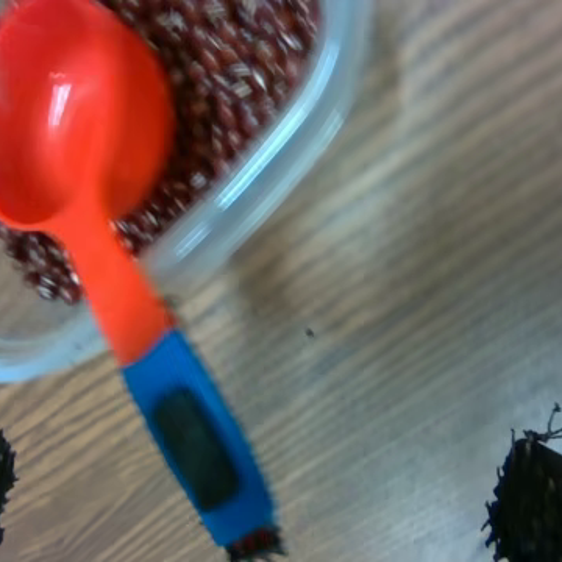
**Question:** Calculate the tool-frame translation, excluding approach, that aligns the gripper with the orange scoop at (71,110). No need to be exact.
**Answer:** 2in left, 2in up

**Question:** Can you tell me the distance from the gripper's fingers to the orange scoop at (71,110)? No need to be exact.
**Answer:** 5in

